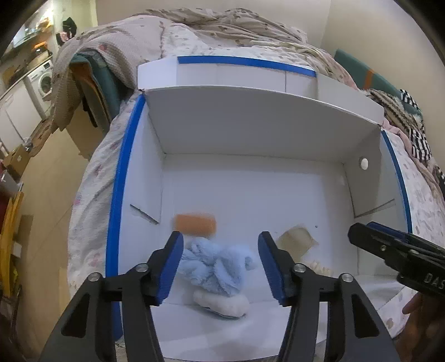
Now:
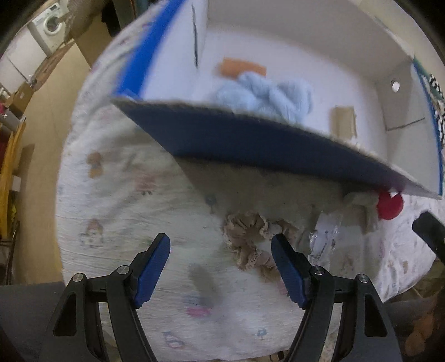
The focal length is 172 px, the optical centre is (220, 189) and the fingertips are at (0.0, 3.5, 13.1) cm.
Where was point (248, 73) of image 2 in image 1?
[198, 239]
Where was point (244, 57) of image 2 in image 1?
[195, 209]
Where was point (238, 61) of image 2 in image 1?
[189, 217]
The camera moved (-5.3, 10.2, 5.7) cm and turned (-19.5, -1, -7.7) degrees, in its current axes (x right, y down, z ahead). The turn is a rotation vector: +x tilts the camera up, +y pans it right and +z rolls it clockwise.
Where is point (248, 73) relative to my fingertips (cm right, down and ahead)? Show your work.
Same point in image 1: (198, 239)
Lens distortion: too large to triangulate
Depth ≈ 13.9 cm
Right of the camera ≈ 2.8 cm
Down from the camera ≈ -11.4 cm
Offset = (right, down, depth) − fingertips = (2.8, -11.4, 13.9) − (0.0, 3.5, 13.1) = (2.8, -14.9, 0.8) cm
Would closing now pinch that exact spot? no
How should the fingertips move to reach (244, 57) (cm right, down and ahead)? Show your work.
Same point in image 1: (195, 209)
Lens distortion: too large to triangulate
Depth ≈ 16.6 cm
Right of the camera ≈ 2.9 cm
Down from the camera ≈ -16.4 cm
Offset = (right, down, depth) − fingertips = (2.9, -16.4, 16.6) − (0.0, 3.5, 13.1) = (2.9, -19.9, 3.5) cm
Would closing now pinch that exact spot? no
